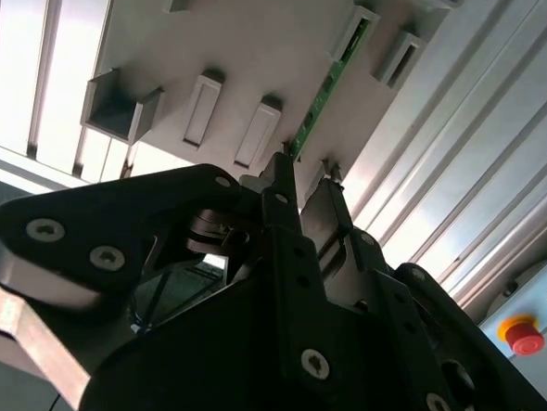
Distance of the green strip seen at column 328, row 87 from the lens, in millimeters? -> 259 mm
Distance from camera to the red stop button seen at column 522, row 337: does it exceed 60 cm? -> No
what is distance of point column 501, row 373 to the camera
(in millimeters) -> 90 mm
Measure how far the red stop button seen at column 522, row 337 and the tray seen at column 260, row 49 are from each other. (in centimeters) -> 33.1 cm
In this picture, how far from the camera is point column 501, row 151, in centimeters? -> 29.5 cm
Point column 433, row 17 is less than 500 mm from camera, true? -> Yes
